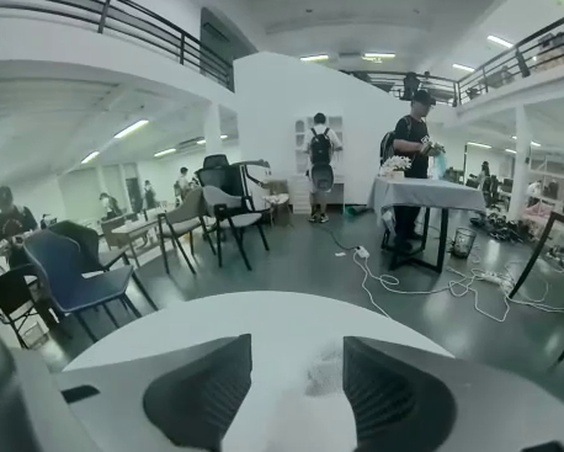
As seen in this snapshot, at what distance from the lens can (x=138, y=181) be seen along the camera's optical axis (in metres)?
4.962

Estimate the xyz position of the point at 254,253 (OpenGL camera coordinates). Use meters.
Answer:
(-0.327, -0.316, -2.153)

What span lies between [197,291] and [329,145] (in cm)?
302.4

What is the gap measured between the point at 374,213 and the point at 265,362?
12.624 ft

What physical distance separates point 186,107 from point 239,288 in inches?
174.02

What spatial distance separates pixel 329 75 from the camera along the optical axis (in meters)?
3.369

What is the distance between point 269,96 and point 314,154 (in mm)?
1981

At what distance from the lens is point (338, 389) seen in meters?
0.138

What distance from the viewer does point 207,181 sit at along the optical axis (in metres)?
2.410

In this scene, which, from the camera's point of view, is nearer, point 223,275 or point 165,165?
point 223,275

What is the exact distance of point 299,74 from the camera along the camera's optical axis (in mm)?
3483

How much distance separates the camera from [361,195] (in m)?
3.937

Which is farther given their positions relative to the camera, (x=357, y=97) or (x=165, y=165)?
(x=165, y=165)

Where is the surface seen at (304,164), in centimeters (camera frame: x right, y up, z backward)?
(48.5, 134.2, -394.3)

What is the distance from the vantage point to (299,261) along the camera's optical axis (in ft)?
6.104

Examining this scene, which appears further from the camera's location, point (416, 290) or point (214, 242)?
point (214, 242)

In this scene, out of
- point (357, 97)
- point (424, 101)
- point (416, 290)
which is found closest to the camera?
point (416, 290)

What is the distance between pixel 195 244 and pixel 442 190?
2924 mm

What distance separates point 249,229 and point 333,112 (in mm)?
2960

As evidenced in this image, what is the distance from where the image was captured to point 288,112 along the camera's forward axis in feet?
12.293

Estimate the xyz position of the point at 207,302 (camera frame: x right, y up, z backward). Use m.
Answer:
(-0.120, -0.120, -0.271)

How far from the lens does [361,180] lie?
150.83 inches

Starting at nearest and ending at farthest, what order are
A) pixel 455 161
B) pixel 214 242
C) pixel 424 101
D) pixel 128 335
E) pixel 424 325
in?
pixel 128 335 < pixel 424 325 < pixel 424 101 < pixel 214 242 < pixel 455 161
